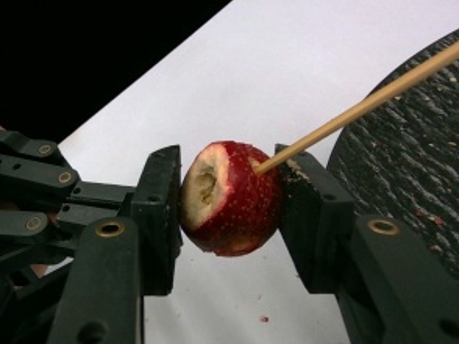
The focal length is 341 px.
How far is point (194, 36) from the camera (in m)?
0.424
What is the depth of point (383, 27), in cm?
24.0
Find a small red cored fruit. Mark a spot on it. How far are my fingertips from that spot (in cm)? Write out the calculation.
Where the fingertips would meet: at (232, 175), depth ≈ 11.2 cm
Small red cored fruit: at (230, 199), depth ≈ 8.1 cm
Forward = object depth − fingertip depth = 8.1 − 11.2 = -3.1 cm
Right of the fingertips ≈ -0.3 cm
Down from the fingertips ≈ 0.4 cm
Straight-line distance = √(forward² + right² + down²) = √((-3.1)² + (-0.3)² + 0.4²) = 3.1 cm
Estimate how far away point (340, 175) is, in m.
0.153
